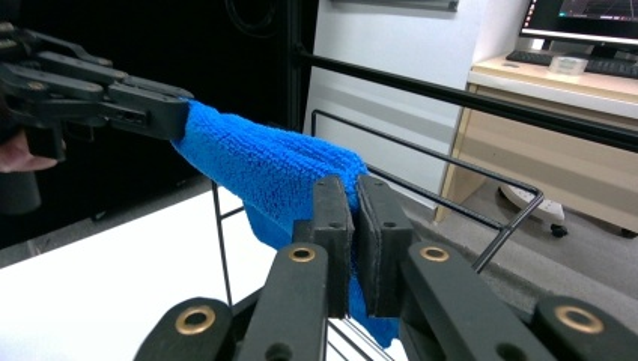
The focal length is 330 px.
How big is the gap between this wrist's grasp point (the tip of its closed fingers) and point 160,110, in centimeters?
12.3

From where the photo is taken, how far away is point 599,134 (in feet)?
2.503

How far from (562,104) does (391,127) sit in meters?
0.676

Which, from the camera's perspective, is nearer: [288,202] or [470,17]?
[288,202]

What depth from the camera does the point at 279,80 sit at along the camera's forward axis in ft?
4.888

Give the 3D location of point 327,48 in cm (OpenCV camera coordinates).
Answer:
(4.6, -67.7, 168.1)

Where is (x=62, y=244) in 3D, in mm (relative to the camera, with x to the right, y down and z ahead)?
(-1066, 268, 1350)

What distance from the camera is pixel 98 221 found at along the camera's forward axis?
4.858 feet

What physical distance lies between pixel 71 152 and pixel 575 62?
1.873m

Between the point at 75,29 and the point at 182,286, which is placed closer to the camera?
the point at 182,286

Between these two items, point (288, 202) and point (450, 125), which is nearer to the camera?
point (288, 202)

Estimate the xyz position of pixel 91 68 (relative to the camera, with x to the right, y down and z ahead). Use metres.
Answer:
(-0.131, -0.065, 0.187)

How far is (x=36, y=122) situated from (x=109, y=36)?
123.4cm

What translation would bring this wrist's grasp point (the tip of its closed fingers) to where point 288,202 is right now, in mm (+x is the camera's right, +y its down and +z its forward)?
(-22, 3, 29)

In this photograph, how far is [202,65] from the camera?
1405 mm

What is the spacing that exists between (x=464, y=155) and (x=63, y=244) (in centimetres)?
172.5

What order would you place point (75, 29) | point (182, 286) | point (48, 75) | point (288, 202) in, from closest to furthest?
1. point (288, 202)
2. point (48, 75)
3. point (182, 286)
4. point (75, 29)

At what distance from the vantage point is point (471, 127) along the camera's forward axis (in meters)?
1.329

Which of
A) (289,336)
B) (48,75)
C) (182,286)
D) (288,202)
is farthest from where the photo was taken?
(182,286)

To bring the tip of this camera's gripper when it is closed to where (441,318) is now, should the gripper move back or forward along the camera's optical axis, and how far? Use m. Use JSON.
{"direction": "back", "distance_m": 0.059}

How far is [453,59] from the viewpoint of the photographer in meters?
1.260

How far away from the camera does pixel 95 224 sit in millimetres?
1459

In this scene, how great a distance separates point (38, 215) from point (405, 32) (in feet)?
5.475

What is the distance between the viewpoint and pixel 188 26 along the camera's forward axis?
1299 millimetres

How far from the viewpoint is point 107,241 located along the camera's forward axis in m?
0.515

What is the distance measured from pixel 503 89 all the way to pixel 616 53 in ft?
1.936

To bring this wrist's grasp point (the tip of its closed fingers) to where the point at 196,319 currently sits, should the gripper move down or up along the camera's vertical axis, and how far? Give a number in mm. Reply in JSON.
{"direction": "down", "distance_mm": 17}
